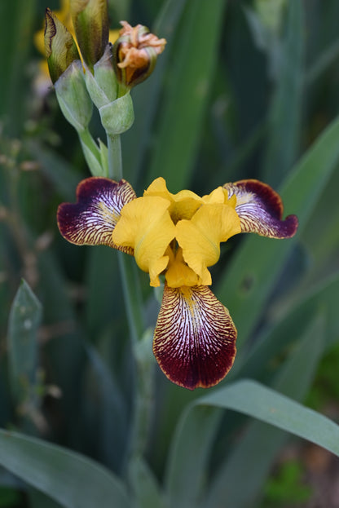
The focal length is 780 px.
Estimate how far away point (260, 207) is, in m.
0.39
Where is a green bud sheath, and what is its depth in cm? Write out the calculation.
Position in the image: (58, 46)
Edges: (50, 9), (62, 73)
Size in pixels = sqrt((62 - 50)^2 + (73 - 9)^2) = 65 px
Physical size: about 3.0 cm
Depth = focal length * physical size / size in pixels = 780 * 3.0 / 65 = 36.0 cm
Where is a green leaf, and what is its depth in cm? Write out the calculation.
Position in the image: (24, 340)
Edges: (20, 400), (25, 281)
Size in pixels = sqrt((25 - 20)^2 + (400 - 281)^2) = 119 px
Physical size: about 6.9 cm
Depth = focal length * physical size / size in pixels = 780 * 6.9 / 119 = 45.2 cm
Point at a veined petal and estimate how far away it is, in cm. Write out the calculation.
Position in the image: (194, 337)
Edges: (186, 287), (203, 387)
Size in pixels = sqrt((203 - 186)^2 + (387 - 287)^2) = 101 px
Physical size: about 4.5 cm
Depth = focal length * physical size / size in pixels = 780 * 4.5 / 101 = 34.8 cm
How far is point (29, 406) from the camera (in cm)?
49.8
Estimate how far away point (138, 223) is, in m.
0.34
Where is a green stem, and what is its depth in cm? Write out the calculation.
Position in the image: (134, 330)
Edges: (115, 137), (142, 452)
Size in pixels = sqrt((142 - 115)^2 + (452 - 137)^2) = 316 px
Physical size: about 16.9 cm
Depth = focal length * physical size / size in pixels = 780 * 16.9 / 316 = 41.7 cm
